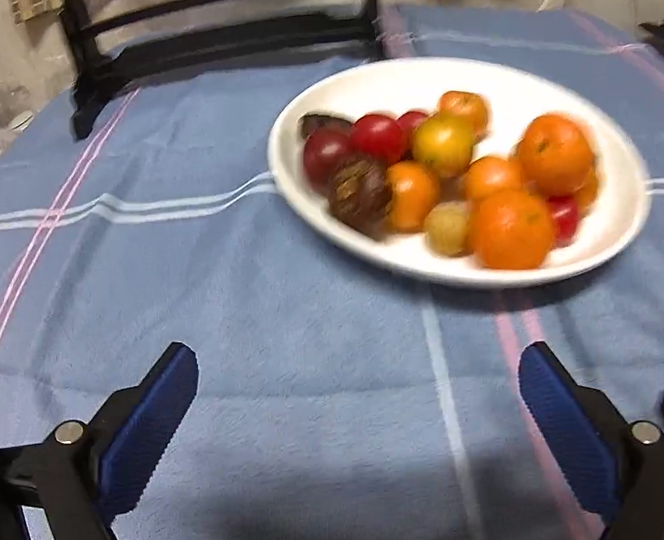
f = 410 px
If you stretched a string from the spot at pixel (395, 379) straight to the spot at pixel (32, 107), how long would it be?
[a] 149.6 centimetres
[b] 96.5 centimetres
a
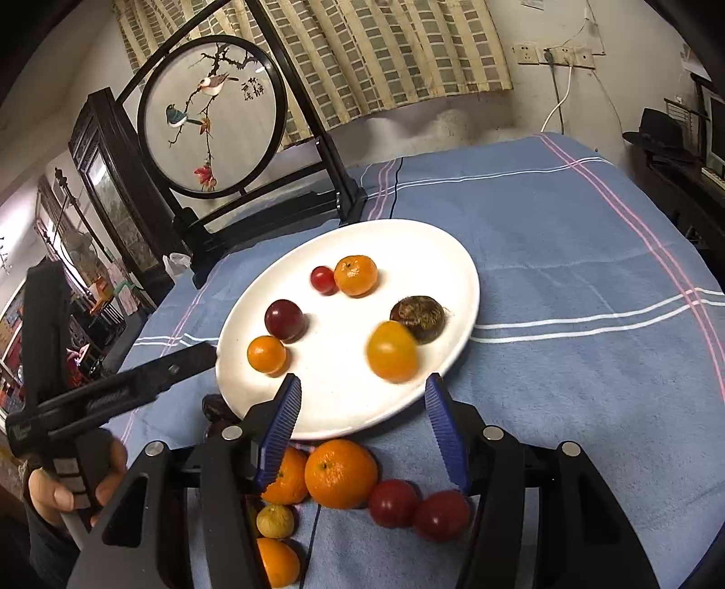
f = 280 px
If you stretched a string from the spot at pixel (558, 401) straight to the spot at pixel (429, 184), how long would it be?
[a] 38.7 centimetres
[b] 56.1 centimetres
a
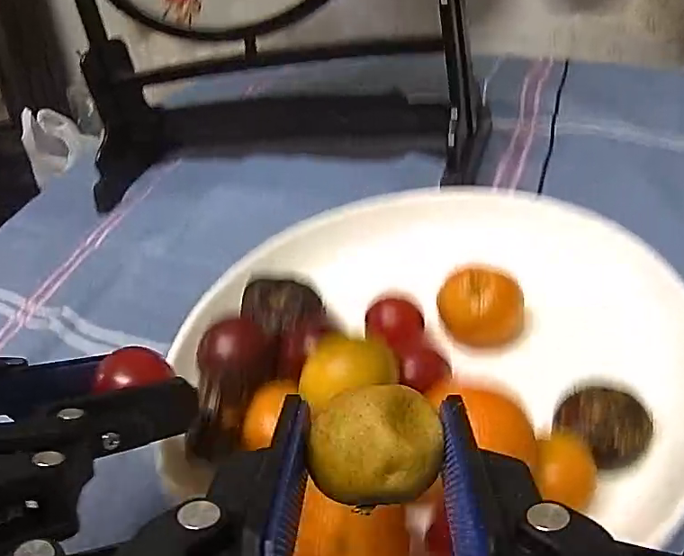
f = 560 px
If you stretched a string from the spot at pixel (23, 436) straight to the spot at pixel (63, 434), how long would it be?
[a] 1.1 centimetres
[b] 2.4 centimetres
a
